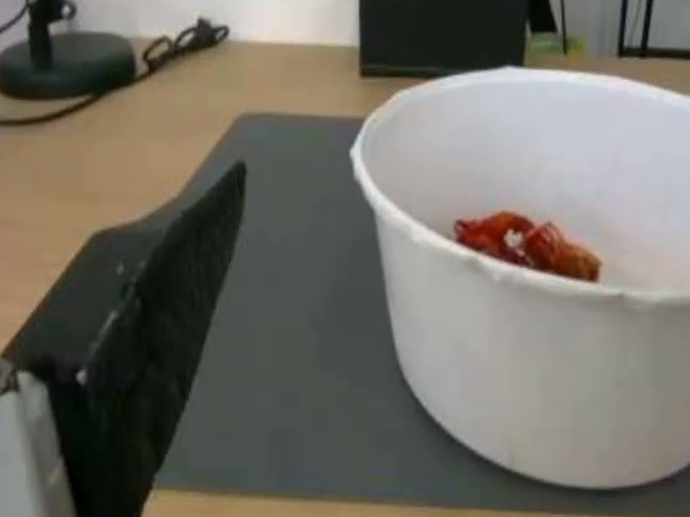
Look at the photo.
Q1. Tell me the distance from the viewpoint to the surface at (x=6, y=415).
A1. From the lens, the surface at (x=6, y=415) is about 76 mm away.

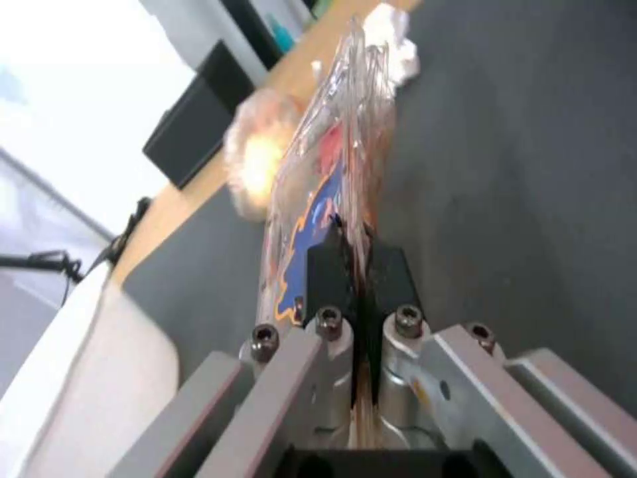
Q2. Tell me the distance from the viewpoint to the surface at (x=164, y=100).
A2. From the lens, the surface at (x=164, y=100) is about 630 mm away.

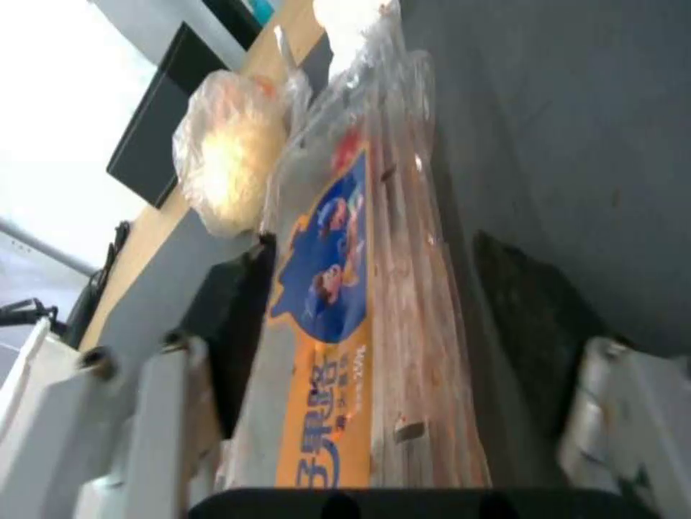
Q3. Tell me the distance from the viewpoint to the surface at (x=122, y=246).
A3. From the lens, the surface at (x=122, y=246) is about 795 mm away.

